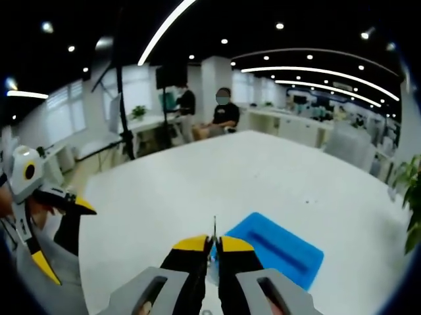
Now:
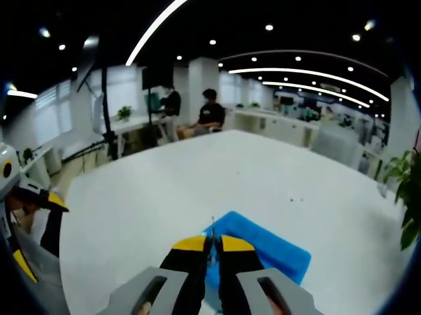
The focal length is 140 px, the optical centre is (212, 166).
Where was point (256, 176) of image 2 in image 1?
[274, 178]
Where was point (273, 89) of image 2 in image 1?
[286, 88]
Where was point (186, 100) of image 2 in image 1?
[200, 99]
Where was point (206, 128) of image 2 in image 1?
[221, 128]
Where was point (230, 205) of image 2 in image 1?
[248, 206]
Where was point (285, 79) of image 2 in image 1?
[298, 77]
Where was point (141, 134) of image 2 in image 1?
[156, 133]
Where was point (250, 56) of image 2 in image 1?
[263, 55]
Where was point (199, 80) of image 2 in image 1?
[213, 79]
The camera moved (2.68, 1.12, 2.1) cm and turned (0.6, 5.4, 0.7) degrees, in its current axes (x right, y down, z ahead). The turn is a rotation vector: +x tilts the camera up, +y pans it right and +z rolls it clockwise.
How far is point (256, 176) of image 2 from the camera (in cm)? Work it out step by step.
Match in image 1: (274, 178)
Lens distortion: too large to triangulate
Depth by eye ≈ 45.5 cm
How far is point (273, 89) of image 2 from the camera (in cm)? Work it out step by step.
Match in image 1: (286, 88)
Lens distortion: too large to triangulate
Depth by eye ≈ 522.0 cm
